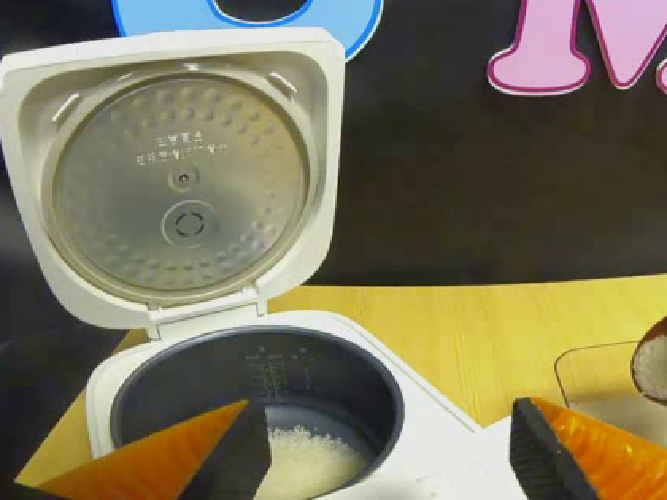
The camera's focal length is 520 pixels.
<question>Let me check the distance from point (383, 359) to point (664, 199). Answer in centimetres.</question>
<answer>48.3 centimetres</answer>
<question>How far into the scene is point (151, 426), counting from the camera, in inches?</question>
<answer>13.8 inches</answer>
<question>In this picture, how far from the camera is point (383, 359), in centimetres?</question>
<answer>38.6 centimetres</answer>
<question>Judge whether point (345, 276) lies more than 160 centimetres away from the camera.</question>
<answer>No</answer>
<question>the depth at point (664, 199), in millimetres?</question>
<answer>582 millimetres</answer>
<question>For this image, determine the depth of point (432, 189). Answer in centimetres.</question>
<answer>59.0 centimetres</answer>
